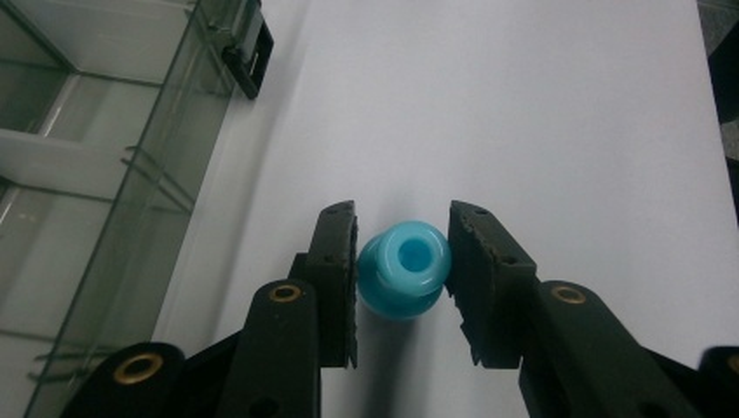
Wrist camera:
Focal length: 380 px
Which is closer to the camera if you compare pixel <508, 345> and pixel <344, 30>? pixel <508, 345>
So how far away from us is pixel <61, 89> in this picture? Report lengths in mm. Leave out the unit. 142
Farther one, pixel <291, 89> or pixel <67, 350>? pixel <291, 89>
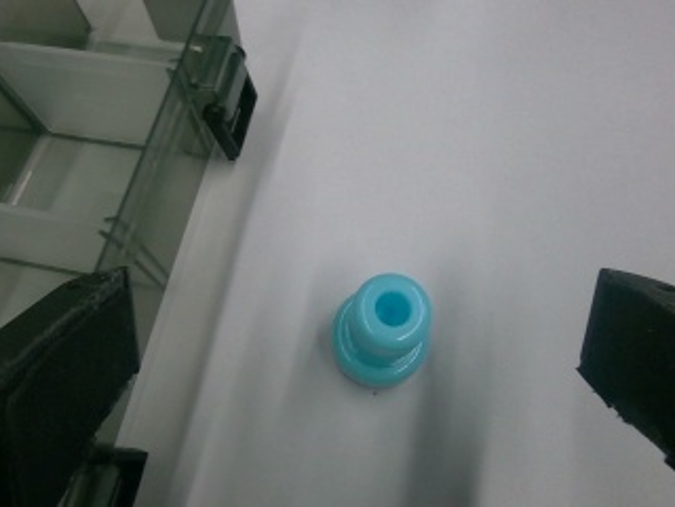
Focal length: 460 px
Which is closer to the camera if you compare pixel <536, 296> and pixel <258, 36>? pixel <536, 296>
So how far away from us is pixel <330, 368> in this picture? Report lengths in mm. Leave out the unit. 134
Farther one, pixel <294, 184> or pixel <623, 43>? pixel <623, 43>
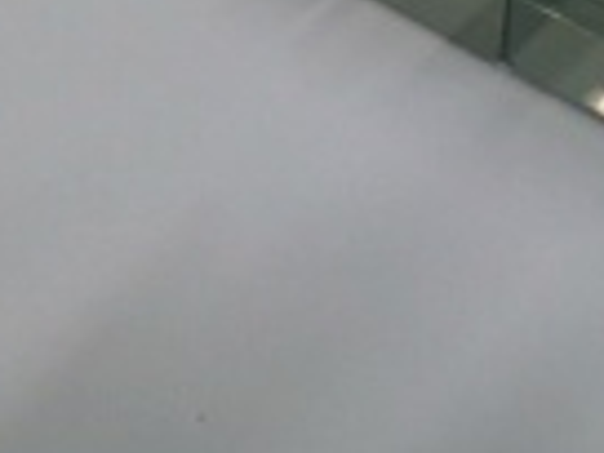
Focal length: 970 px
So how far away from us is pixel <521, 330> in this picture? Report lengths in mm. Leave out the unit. 228
